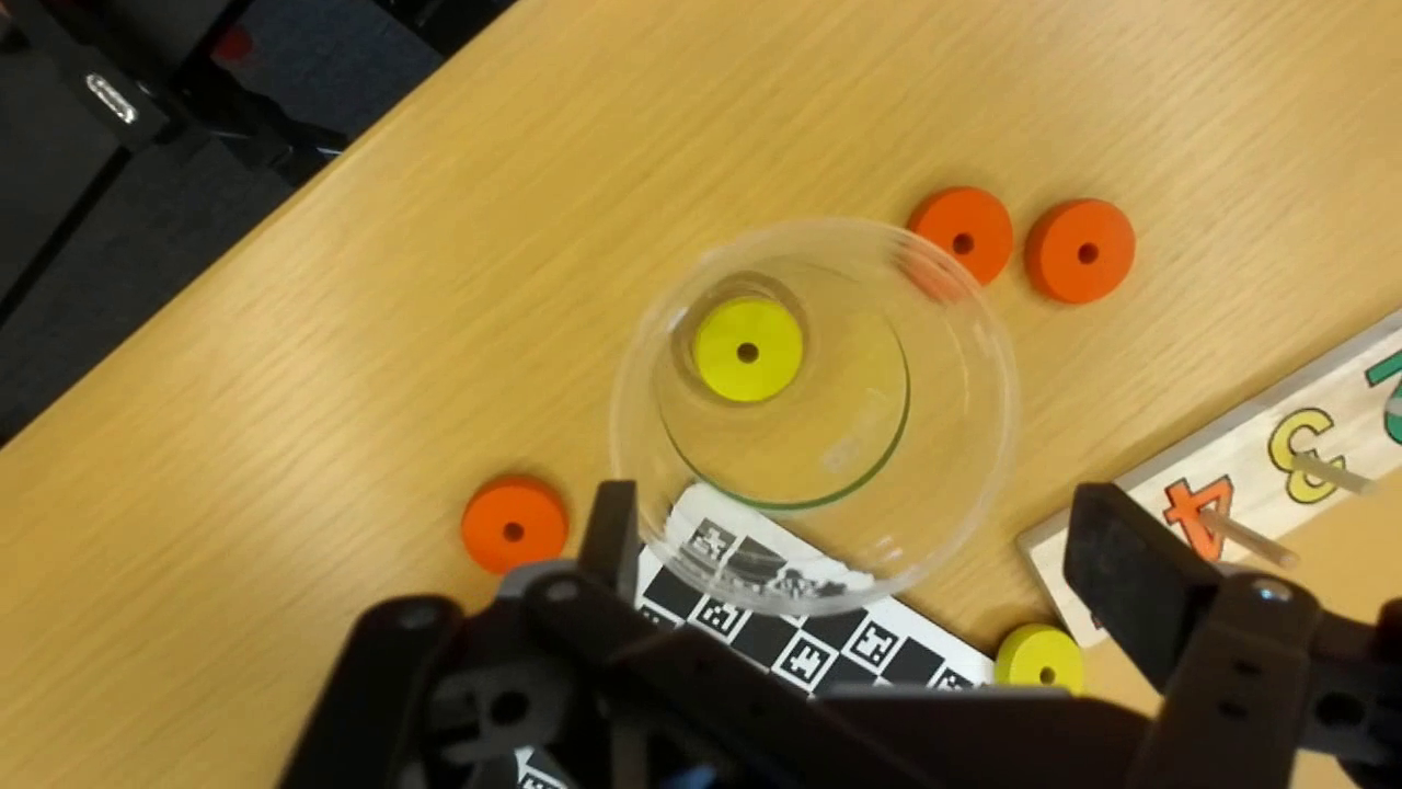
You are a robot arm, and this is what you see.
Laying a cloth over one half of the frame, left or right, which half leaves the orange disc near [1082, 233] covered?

right

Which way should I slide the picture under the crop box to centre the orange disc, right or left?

left

